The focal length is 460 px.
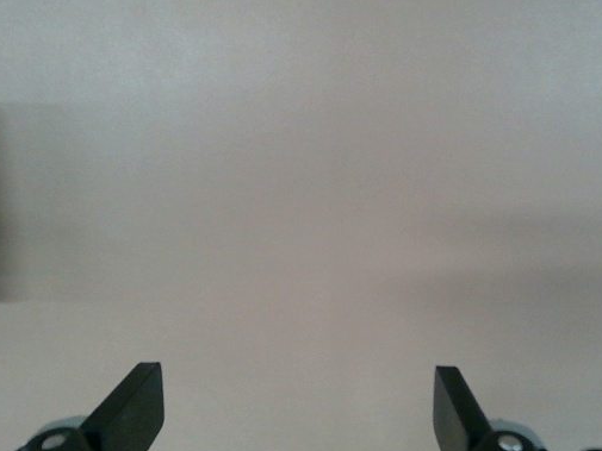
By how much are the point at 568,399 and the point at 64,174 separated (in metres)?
0.701

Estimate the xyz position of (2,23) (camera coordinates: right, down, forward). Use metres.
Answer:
(-0.344, -0.235, 0.547)

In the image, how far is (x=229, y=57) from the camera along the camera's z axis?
532mm

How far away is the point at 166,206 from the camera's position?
577mm

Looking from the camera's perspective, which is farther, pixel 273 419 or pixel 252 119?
pixel 273 419

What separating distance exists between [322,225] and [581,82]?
34.4cm

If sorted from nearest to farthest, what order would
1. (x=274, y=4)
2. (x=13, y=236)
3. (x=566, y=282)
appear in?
(x=274, y=4) < (x=566, y=282) < (x=13, y=236)

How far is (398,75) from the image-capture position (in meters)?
0.518

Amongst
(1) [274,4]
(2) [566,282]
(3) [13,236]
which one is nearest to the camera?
(1) [274,4]

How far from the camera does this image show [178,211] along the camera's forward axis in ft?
1.893

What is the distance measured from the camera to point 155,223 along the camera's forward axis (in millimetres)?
583

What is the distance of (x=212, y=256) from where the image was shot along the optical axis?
0.586m

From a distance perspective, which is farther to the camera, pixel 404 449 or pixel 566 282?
pixel 404 449

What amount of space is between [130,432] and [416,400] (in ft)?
1.776

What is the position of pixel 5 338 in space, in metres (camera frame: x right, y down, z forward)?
(-0.386, 0.148, 0.635)

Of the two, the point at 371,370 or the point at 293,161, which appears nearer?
the point at 293,161

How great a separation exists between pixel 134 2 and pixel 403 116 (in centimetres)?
33.5

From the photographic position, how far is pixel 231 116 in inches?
21.50

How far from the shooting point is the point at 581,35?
48.9 centimetres

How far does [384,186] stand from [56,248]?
41.7 cm

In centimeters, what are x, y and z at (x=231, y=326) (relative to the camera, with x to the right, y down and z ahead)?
(-8.8, 12.9, 60.4)

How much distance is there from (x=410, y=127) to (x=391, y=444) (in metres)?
0.421

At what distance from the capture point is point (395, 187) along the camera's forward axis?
0.546 metres
